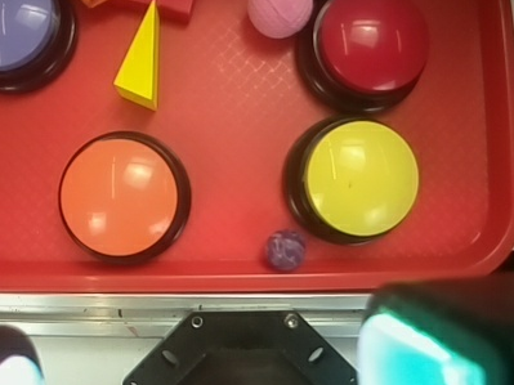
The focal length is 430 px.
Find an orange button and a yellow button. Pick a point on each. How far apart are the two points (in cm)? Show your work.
Orange button: at (121, 198), depth ≈ 25.7 cm
Yellow button: at (362, 168), depth ≈ 26.5 cm
Difference across the image ≈ 15.0 cm
Depth difference = 26.5 - 25.7 = 0.8 cm
Straight-line distance = sqrt(difference across the image^2 + depth difference^2) = sqrt(15.0^2 + 0.8^2) = 15.0 cm
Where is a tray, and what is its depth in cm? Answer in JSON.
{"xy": [236, 106], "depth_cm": 29.2}
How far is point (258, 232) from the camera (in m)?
0.291
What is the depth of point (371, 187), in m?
0.265
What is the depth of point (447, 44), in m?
0.302
